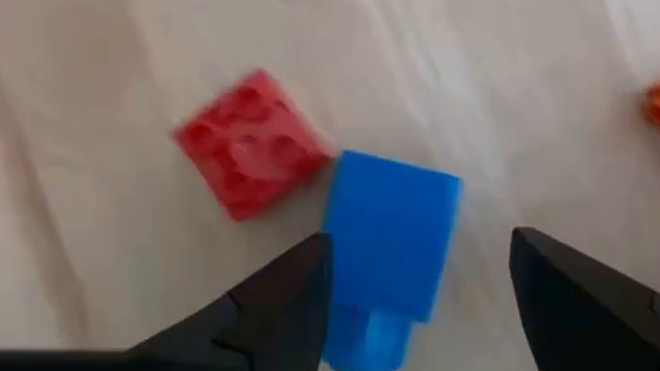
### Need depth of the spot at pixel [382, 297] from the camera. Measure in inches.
I'd say 4.7 inches.

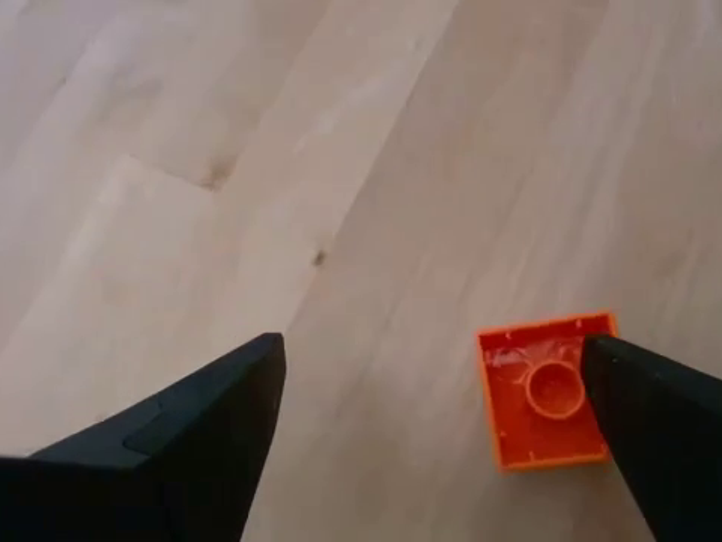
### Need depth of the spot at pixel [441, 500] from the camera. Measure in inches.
I'd say 4.9 inches.

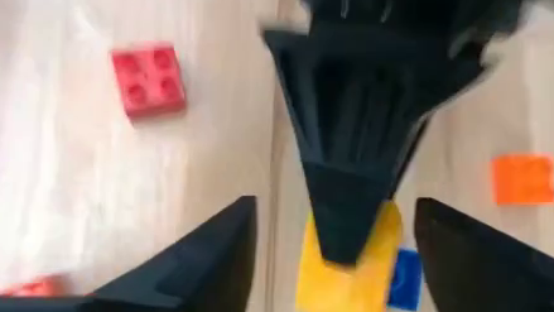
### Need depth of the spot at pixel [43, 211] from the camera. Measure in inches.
I'd say 8.2 inches.

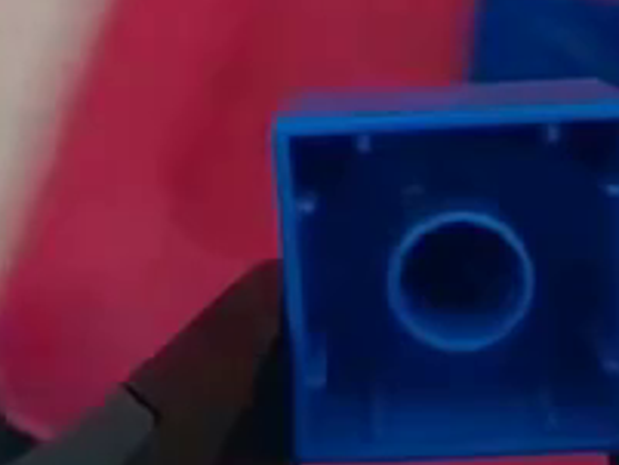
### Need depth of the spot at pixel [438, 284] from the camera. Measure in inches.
I'd say 3.8 inches.

